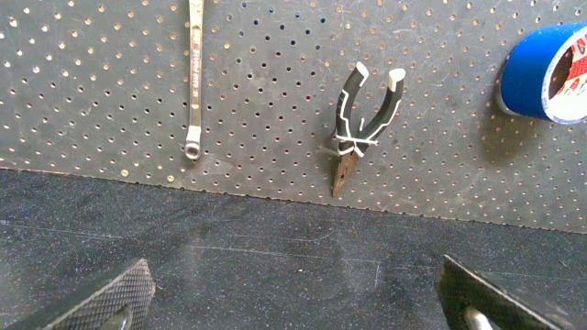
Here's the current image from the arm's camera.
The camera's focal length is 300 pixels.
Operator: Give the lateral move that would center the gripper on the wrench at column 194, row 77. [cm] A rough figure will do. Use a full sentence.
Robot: To line the gripper up with the wrench at column 194, row 77, it needs to move 11 cm to the left.
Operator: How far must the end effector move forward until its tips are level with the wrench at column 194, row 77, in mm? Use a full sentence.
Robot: The fingertips would draw level with the wrench at column 194, row 77 after a forward move of 234 mm.
